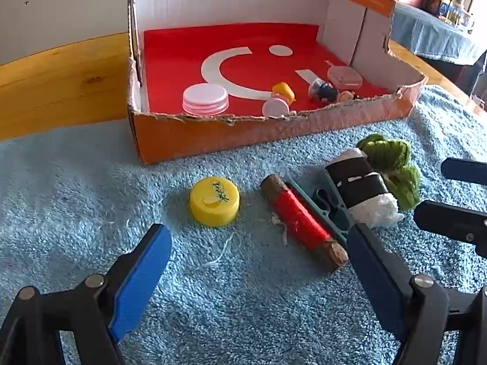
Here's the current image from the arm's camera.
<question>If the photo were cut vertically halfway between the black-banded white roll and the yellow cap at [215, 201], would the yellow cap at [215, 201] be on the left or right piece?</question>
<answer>left</answer>
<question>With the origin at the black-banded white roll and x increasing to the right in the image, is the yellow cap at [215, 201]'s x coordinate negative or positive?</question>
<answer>negative</answer>
